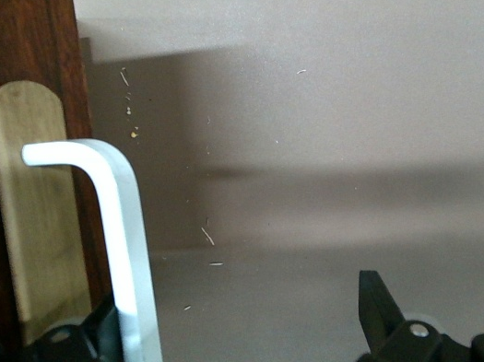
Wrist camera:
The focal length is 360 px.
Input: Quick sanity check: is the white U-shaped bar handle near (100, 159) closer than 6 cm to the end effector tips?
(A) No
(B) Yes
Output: (A) No
